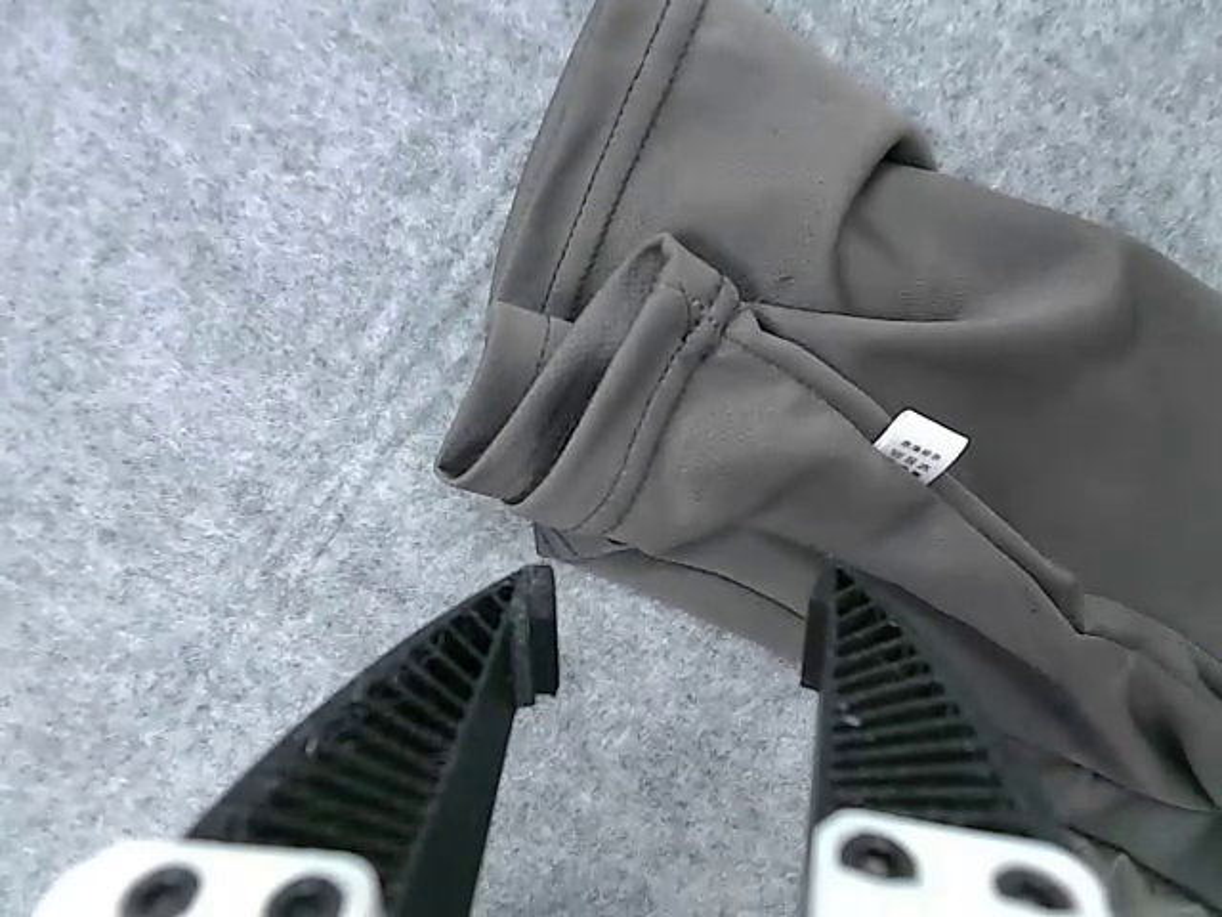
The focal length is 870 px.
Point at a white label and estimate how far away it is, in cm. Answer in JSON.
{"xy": [919, 449], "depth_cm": 17.7}
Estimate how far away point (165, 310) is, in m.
0.194
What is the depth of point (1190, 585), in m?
0.200
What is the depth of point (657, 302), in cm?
15.8
